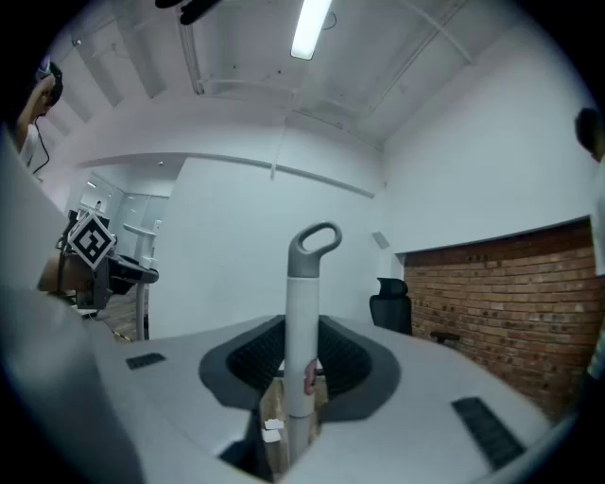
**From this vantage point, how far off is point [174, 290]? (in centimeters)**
roughly 100cm

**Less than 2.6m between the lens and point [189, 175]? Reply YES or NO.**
YES

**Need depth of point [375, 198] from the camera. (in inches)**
roughly 64in

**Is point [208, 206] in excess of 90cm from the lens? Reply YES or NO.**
YES

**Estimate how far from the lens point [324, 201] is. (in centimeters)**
roughly 148cm

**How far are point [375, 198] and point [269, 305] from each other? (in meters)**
roughly 1.70m

